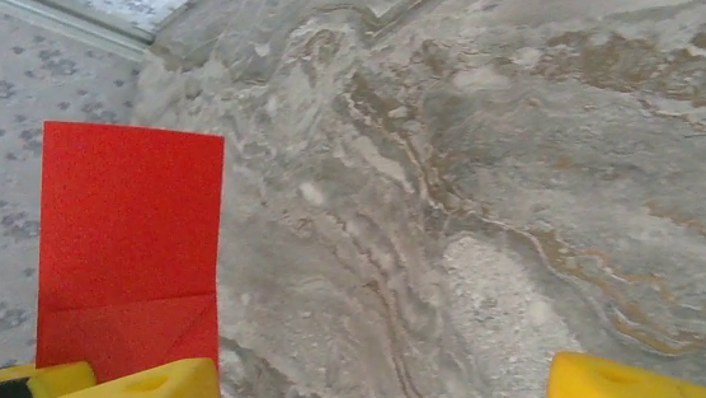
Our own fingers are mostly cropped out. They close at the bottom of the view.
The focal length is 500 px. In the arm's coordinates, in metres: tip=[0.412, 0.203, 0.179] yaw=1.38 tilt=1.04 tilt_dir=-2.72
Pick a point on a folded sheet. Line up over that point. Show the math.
Folded sheet: pixel (128, 229)
Where the gripper would land: (656, 368)
Gap right in the picture ≈ -0.184 m
Gap up in the picture ≈ 0.069 m
Picture right, in the arm's axes = (cos(yaw), sin(yaw)) = (cos(1.38), sin(1.38)) = (0.190, 0.982)
Picture up, in the arm's axes = (-sin(yaw), cos(yaw)) = (-0.982, 0.190)
Move = gap right × picture right + gap up × picture up = -0.184 × (0.190, 0.982) + 0.069 × (-0.982, 0.190) = (-0.103, -0.168) m
New position = tip + move = (0.412, 0.203) + (-0.103, -0.168) = (0.309, 0.035) m
Distance to move = √((-0.103)² + (-0.168)²) = 0.197 m
Lined up already (within 0.02 m)? 0.197 ≥ 0.02, so no
